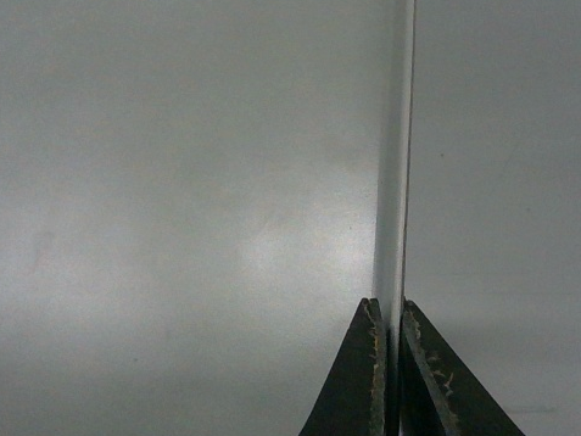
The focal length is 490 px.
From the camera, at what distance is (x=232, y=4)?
0.507 feet

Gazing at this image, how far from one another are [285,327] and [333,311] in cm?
1.2

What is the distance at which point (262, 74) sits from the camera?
0.458ft

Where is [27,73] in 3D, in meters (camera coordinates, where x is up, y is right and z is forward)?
(0.052, -0.094, 0.182)

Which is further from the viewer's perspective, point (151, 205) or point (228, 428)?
point (151, 205)

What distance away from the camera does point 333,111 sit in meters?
0.126

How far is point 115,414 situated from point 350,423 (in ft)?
0.248

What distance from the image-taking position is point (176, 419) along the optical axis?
0.113 m

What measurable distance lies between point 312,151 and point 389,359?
2.33 inches

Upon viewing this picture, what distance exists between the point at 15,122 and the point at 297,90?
104 millimetres

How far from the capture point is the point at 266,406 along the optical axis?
0.107 metres

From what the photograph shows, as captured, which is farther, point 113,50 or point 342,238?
point 113,50

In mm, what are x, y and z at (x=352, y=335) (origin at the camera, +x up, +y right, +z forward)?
(-20, 11, 84)

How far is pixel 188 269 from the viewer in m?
0.126

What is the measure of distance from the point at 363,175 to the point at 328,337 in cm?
3.9

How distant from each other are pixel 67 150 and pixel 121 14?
5.3 centimetres

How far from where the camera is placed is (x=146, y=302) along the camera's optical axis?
0.127 m

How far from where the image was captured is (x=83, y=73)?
169mm

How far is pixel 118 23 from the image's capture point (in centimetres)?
17.2

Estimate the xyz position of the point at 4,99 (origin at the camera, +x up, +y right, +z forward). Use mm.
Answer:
(43, -102, 182)

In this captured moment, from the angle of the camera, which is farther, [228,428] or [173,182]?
[173,182]
